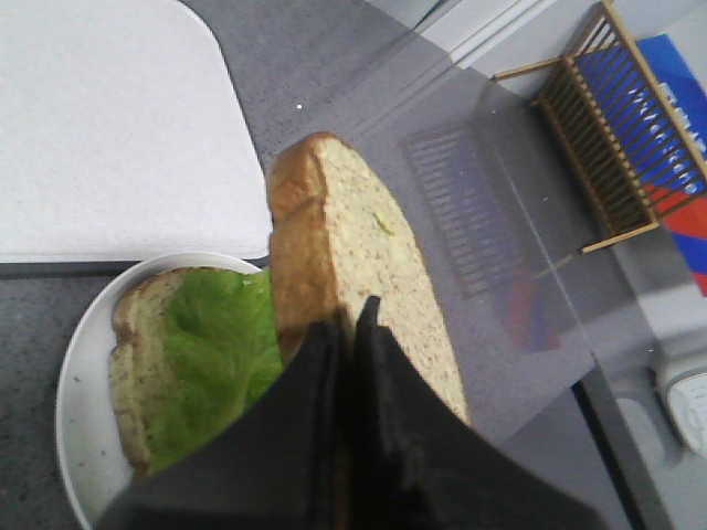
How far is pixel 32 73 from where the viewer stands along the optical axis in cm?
32.3

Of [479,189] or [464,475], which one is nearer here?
[464,475]

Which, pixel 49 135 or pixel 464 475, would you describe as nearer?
pixel 464 475

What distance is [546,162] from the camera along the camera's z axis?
127.8 cm

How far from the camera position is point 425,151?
2.539ft

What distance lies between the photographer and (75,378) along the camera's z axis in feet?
0.833

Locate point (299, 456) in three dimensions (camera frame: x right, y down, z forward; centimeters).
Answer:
(-0.7, 2.8, 7.1)

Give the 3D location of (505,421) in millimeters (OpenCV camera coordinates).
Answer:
(161, 193, 582)

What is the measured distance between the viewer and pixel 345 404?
0.115 metres

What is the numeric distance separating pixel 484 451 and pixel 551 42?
1.132 meters

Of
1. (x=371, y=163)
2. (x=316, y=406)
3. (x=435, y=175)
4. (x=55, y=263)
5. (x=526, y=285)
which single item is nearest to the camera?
(x=316, y=406)

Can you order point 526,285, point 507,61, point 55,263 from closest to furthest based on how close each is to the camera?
1. point 55,263
2. point 526,285
3. point 507,61

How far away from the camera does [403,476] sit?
69 mm

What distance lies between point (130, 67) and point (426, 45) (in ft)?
2.479

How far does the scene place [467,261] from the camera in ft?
2.321

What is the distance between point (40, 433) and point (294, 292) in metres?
0.179

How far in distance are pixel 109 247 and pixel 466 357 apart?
0.399 m

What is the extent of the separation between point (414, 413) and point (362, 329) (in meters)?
0.039

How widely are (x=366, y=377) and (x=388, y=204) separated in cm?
9.4

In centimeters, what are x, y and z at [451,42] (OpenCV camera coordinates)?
(17.1, -35.1, 96.5)

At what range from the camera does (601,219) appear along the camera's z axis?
1.245m

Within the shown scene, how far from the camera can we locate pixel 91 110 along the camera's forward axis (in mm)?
343

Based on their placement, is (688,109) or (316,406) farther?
(688,109)
